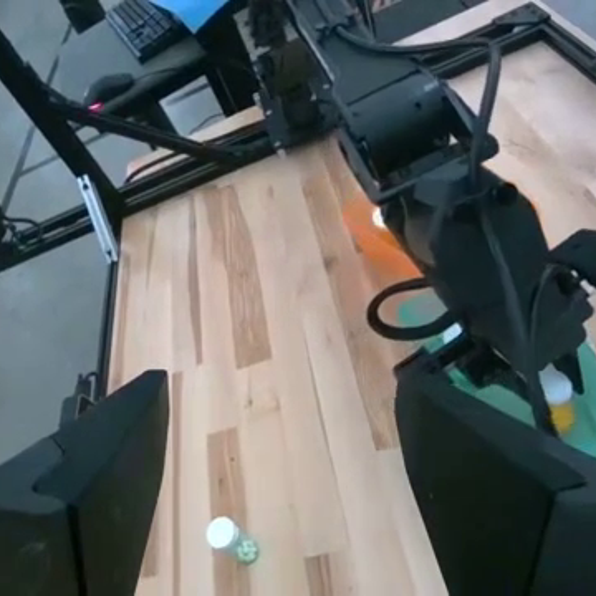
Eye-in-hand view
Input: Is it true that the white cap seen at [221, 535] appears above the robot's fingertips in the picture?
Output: No.
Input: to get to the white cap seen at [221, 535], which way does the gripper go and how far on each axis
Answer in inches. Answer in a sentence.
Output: The white cap seen at [221, 535] is 0.7 inches to the left, 11.6 inches down and 10.4 inches forward.
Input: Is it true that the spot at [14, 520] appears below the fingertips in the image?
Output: Yes.
